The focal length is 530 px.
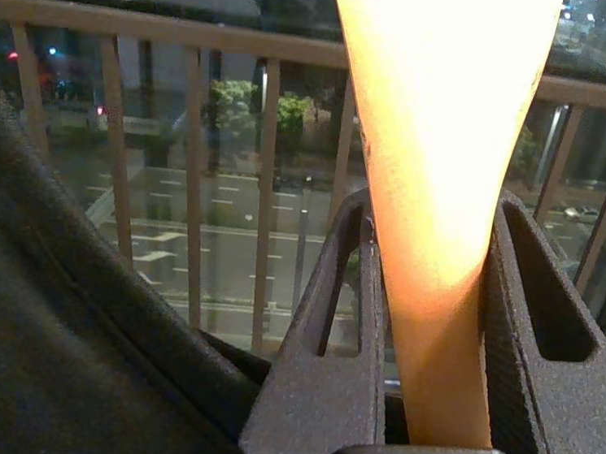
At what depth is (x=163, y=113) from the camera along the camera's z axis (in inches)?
38.07

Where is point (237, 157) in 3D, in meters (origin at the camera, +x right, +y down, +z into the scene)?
(-0.114, -0.130, 0.995)

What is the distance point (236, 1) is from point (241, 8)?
13mm

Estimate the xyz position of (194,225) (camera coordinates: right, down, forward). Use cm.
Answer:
(-20.7, -0.4, 107.5)

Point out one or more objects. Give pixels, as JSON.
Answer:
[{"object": "pale wooden hanger", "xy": [442, 85]}]

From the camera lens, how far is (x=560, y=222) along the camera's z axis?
1.00m

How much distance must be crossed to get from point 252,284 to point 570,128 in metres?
0.70

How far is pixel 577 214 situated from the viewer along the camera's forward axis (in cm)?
99.0

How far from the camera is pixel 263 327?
3.886ft

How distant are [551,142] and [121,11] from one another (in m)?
0.77

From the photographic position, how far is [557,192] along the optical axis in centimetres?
97.1

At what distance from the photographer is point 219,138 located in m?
0.98

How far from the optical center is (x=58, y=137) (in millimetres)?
1016

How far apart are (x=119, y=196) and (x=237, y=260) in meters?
0.25

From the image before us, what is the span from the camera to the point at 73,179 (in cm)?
104.9
